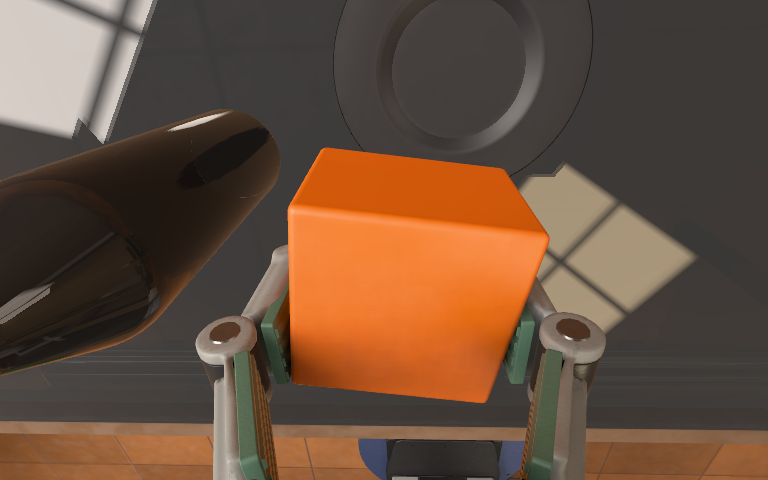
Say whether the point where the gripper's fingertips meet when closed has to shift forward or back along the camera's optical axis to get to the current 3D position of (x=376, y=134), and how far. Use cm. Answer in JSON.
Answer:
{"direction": "forward", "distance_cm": 20.8}

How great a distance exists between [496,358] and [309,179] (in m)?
0.070

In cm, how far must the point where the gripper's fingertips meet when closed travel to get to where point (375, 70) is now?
24.1

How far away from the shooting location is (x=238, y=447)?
0.240ft

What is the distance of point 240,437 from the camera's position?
0.246 ft

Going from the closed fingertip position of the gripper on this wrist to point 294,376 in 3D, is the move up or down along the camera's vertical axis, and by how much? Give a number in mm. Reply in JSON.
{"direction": "down", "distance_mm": 24}

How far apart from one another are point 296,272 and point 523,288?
0.181 ft

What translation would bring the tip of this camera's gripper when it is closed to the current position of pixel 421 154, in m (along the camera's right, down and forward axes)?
(0.030, -0.095, 0.216)

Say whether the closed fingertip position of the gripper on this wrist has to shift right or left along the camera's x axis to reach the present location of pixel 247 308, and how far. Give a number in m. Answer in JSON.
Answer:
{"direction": "left", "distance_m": 0.044}

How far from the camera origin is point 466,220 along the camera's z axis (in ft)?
0.284

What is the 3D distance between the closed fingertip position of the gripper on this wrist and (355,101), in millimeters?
239

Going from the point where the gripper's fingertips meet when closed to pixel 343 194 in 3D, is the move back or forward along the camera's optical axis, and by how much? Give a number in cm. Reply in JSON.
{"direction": "back", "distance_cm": 4.4}

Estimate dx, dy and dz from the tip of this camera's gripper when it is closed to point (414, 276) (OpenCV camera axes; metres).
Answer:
(0.003, -0.008, -0.044)

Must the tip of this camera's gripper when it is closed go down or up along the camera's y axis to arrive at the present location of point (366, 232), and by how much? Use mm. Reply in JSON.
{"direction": "up", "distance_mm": 18}

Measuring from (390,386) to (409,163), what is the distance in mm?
67

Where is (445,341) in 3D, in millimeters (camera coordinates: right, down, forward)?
(16, 27, 102)

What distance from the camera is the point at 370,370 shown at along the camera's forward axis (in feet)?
0.357

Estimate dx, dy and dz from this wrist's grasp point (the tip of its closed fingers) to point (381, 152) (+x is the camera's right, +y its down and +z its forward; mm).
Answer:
(-7, -97, 216)

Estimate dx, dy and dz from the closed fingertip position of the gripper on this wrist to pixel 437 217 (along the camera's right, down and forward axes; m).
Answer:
(0.007, -0.021, -0.049)

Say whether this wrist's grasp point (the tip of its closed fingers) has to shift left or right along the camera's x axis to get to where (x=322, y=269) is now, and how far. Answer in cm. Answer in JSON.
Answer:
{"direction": "left", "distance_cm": 1.9}
